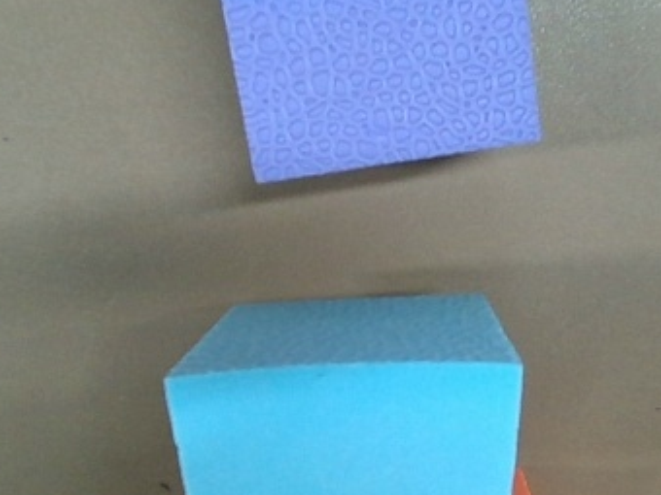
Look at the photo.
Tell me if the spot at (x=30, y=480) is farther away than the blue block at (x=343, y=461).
Yes
